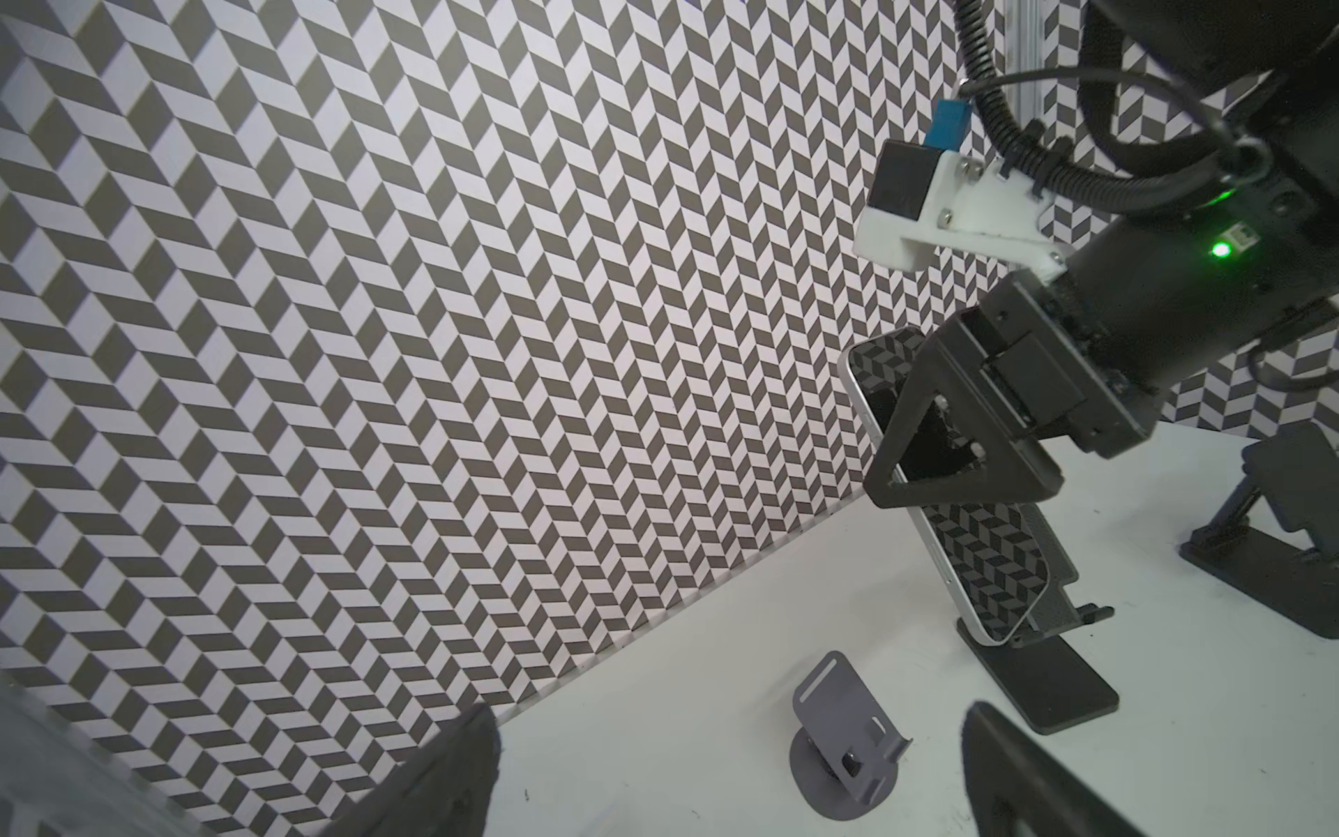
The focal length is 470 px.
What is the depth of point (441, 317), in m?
0.416
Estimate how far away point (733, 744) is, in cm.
41.7
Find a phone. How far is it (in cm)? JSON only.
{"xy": [985, 559], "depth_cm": 22.4}
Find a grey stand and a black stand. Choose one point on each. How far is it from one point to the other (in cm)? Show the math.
Grey stand: pixel (844, 740), depth ≈ 34.1 cm
Black stand: pixel (1043, 689), depth ≈ 37.1 cm
Gap across the image ≈ 16.7 cm
Depth gap = 37.1 − 34.1 = 3.0 cm
Straight-line distance = √(gap across the image² + depth gap²) = √(16.7² + 3.0²) = 17.0 cm
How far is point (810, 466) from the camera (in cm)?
65.9
